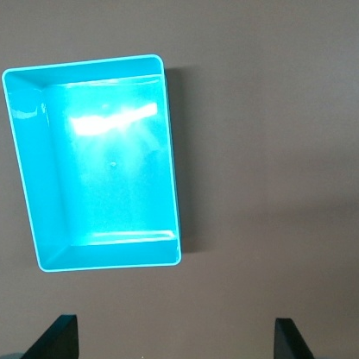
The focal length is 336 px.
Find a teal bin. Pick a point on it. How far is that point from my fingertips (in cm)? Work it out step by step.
Where the fingertips would meet: at (176, 337), depth ≈ 16.4 cm
Teal bin: at (82, 64), depth ≈ 48.3 cm
Forward = object depth - fingertip depth = 48.3 - 16.4 = 31.9 cm
Right of the fingertips ≈ -15.7 cm
Down from the fingertips ≈ -27.5 cm
Straight-line distance = √(forward² + right² + down²) = √(31.9² + (-15.7)² + (-27.5)²) = 44.9 cm
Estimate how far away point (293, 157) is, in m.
0.596
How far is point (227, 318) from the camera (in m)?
0.675
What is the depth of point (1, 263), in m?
0.665
